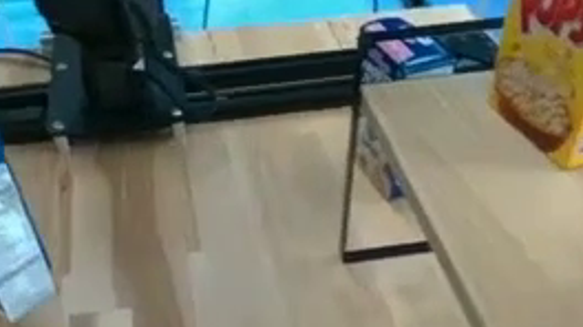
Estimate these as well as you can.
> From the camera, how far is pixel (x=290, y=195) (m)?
0.600 meters
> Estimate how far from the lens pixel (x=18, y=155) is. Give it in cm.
64.0 centimeters
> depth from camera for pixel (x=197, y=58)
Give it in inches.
30.6 inches
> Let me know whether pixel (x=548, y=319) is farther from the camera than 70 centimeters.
No
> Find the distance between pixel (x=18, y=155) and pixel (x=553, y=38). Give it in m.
0.466 meters
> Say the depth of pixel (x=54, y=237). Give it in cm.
55.1 centimeters
